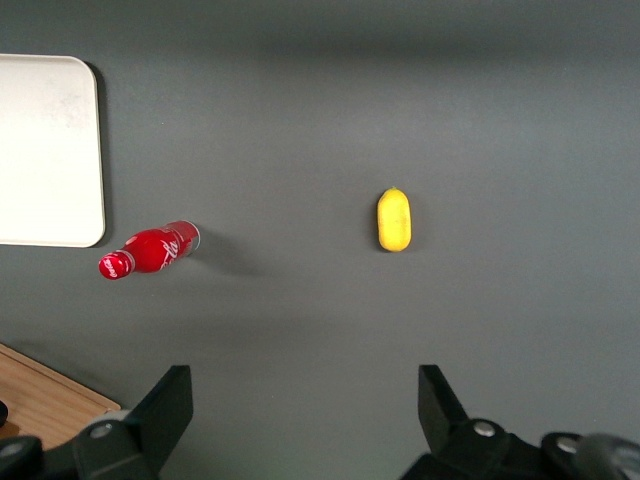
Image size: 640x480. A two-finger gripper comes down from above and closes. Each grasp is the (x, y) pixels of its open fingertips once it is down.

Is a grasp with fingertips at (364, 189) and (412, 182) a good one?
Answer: No

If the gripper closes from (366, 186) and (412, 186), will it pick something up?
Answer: No

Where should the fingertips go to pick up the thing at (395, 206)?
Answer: [[369, 220], [414, 217]]

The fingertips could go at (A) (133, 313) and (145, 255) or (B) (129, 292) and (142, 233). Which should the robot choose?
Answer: B

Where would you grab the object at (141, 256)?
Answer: [[126, 236], [145, 277]]

